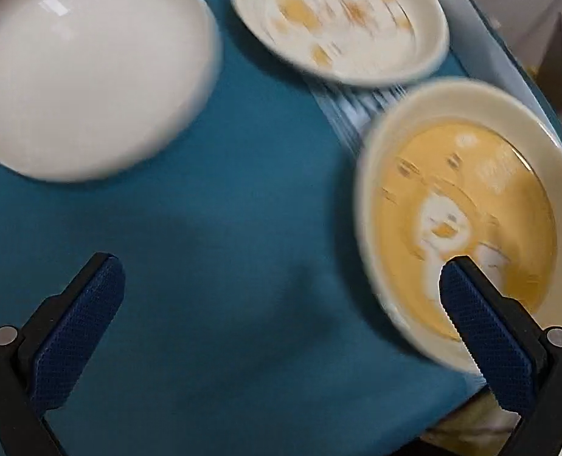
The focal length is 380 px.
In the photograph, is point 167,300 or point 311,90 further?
point 311,90

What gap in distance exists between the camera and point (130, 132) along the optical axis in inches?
7.86

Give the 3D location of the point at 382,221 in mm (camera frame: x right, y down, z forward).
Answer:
(58, -2, 209)

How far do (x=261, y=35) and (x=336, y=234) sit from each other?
129 mm

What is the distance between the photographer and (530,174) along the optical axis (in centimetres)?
23.4

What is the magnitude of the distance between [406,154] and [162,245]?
156mm

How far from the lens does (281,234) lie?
206 millimetres

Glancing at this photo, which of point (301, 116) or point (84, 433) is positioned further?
point (301, 116)

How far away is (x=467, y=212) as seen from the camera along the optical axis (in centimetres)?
22.3

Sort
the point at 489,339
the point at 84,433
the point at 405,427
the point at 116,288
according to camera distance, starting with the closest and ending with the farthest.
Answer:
1. the point at 489,339
2. the point at 116,288
3. the point at 84,433
4. the point at 405,427

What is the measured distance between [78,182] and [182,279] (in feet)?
0.271

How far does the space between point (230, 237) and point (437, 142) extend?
0.148 meters

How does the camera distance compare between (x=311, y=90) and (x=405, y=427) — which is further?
(x=311, y=90)

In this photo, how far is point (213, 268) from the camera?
7.67 inches

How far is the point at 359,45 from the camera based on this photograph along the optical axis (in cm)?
24.5

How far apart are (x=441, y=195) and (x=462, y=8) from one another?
0.155m

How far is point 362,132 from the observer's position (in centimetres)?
23.1

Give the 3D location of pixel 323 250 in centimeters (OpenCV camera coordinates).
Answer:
(2.3, 1.3, 20.7)

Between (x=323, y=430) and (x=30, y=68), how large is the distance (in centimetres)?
27.4

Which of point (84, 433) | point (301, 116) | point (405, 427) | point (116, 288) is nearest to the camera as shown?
point (116, 288)

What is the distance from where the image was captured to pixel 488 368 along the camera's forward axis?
0.079 metres

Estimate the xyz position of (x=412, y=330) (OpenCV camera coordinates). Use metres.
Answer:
(0.066, 0.054, 0.179)

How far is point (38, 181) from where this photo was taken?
0.187m
